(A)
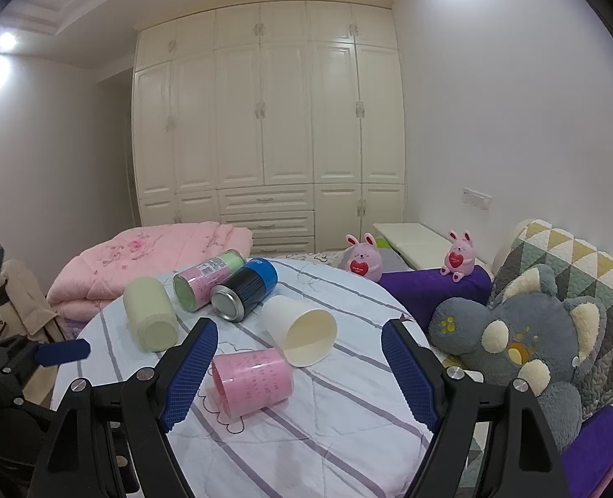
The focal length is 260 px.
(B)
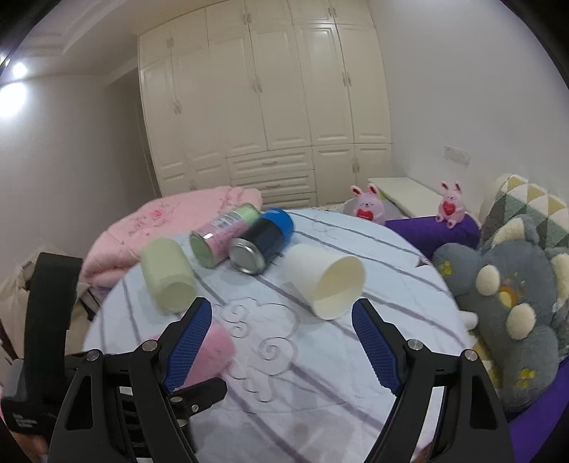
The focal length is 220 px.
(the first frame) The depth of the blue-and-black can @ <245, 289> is 36.5 cm.
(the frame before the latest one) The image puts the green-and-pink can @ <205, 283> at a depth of 38.7 cm.
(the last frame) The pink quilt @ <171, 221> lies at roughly 106.0 cm from the camera.
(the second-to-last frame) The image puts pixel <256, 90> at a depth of 174.3 cm.
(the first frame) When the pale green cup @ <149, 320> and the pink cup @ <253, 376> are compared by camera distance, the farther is the pale green cup.
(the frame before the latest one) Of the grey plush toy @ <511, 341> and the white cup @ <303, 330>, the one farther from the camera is the grey plush toy.
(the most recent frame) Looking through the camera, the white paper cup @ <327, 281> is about 21.2 cm away.
